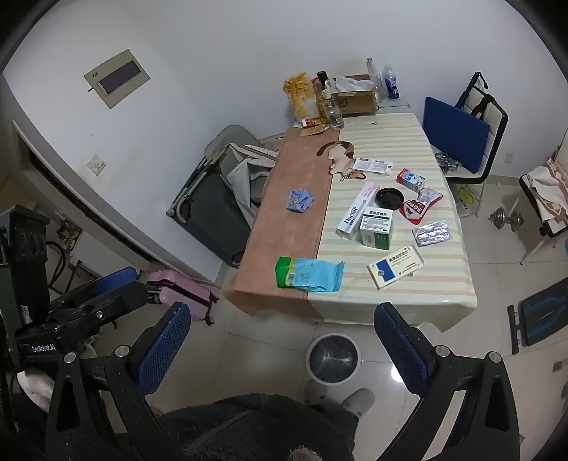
Prompt: If one sentence says the black cup lid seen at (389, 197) is not left of centre and another says the black cup lid is not right of centre, which sentence is wrong, the second or the first?
Response: The second.

Prompt: Working rightmost-first in the camera view, which should be grasped before the other, the blue packet seen at (302, 274) or the black cup lid?
Response: The black cup lid.

